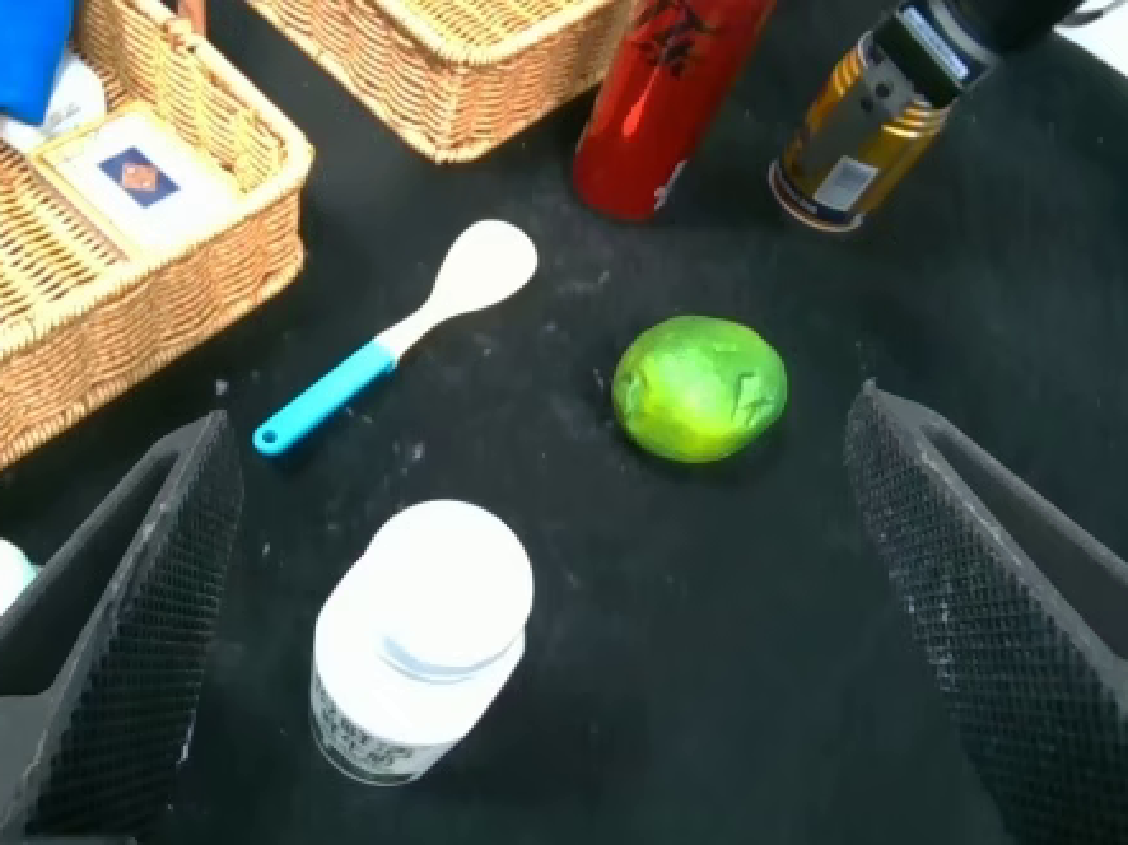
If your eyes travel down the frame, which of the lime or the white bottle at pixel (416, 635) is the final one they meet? the white bottle
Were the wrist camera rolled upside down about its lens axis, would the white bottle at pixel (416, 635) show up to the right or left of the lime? right
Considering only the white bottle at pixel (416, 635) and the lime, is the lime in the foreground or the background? the background
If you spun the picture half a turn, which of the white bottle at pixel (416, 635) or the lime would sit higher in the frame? the white bottle
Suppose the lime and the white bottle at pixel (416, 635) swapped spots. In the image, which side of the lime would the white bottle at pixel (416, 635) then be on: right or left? right
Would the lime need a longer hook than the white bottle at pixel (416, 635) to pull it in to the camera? yes
